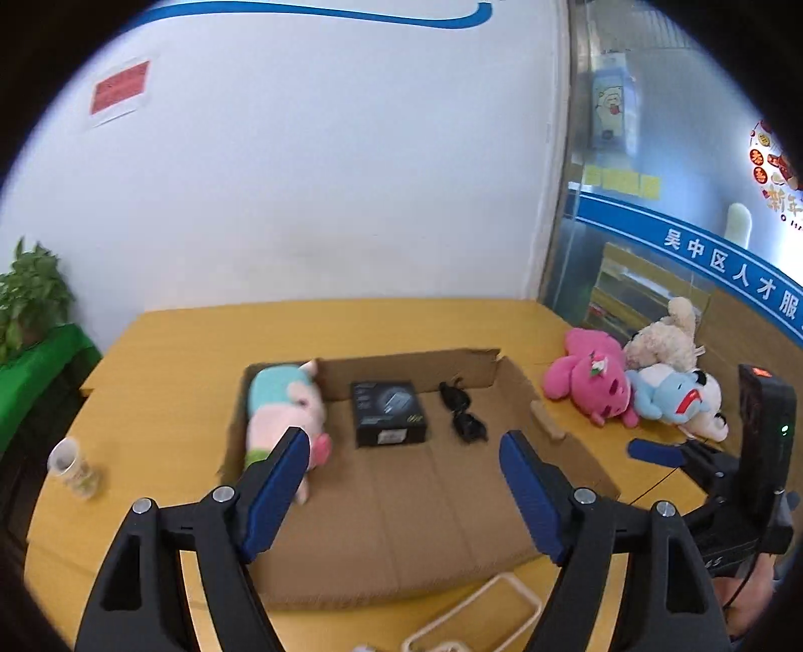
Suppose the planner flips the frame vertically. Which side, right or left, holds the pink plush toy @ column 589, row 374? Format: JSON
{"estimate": "right"}

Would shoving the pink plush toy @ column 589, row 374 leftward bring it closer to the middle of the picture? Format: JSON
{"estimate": "yes"}

